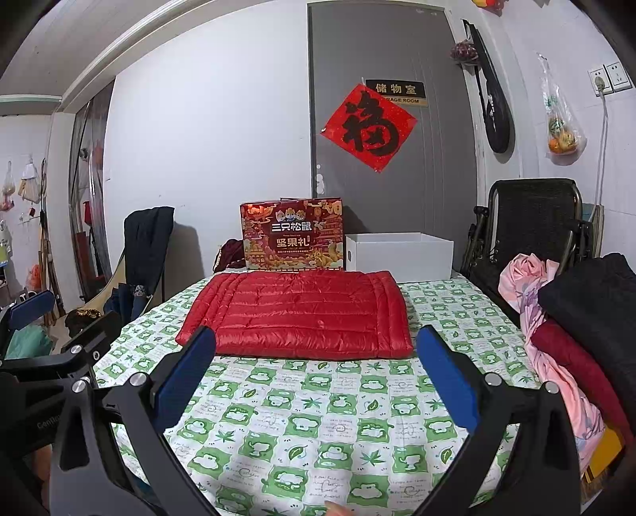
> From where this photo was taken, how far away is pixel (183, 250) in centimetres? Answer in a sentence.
The distance from the camera to pixel (183, 250) is 120.2 centimeters.
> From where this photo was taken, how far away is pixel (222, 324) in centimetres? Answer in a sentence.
The distance from the camera to pixel (222, 324) is 43.9 centimeters.
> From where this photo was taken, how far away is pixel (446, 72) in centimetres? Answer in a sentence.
The distance from the camera to pixel (446, 72) is 77.3 centimeters.
